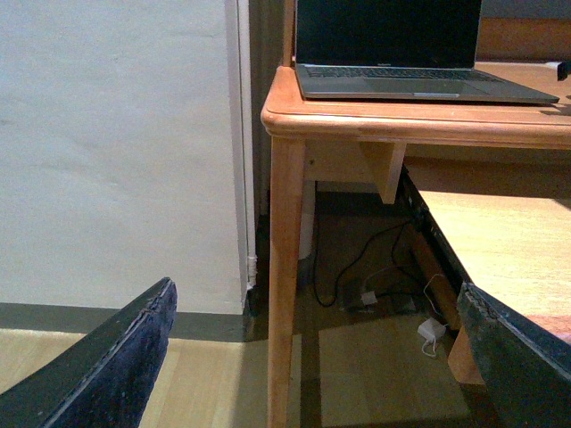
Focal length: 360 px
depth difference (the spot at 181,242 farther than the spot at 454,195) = 17.3 inches.
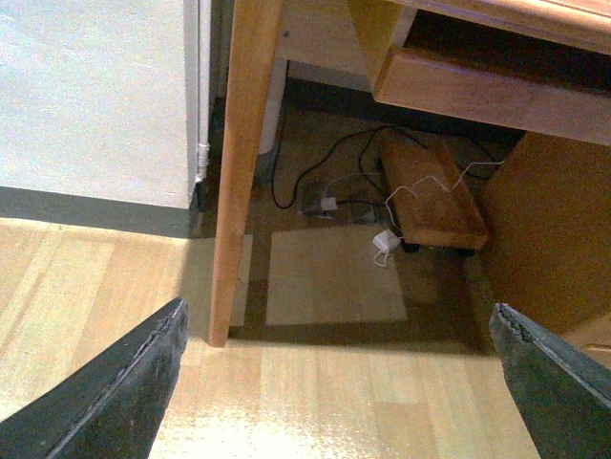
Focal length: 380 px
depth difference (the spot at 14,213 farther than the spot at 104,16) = 12.1 inches.
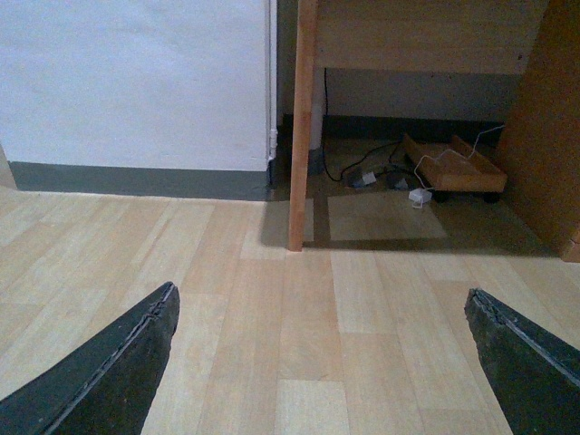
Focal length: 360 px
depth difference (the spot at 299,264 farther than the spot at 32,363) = 11.2 inches.
